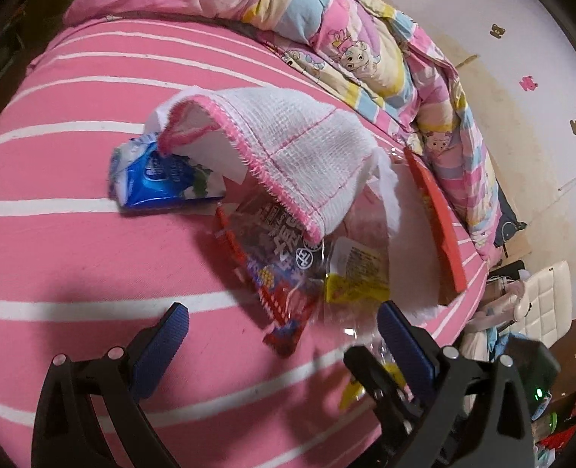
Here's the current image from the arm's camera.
Operator: Say the depth of the spot at pixel column 173, row 70. In centimetres, please. Use a full sentence.
Robot: The camera sees the spot at pixel column 173, row 70 at a depth of 18.3 centimeters.
Operator: How far off is the blue-and-white tissue packet at pixel column 160, row 182 from whoever took this picture in centimetres? Use a full sentence.
Robot: In camera coordinates, the blue-and-white tissue packet at pixel column 160, row 182 has a depth of 12.4 centimeters.
Operator: Find the depth of the spot at pixel column 186, row 52. In centimetres, please. Use a full sentence.
Robot: In this image, the depth of the spot at pixel column 186, row 52 is roughly 20.8 centimeters.
Operator: For this image, determine the depth of the spot at pixel column 297, row 179. In centimetres, please. Use a full sentence.
Robot: The spot at pixel column 297, row 179 lies at roughly 11.2 centimeters from the camera.
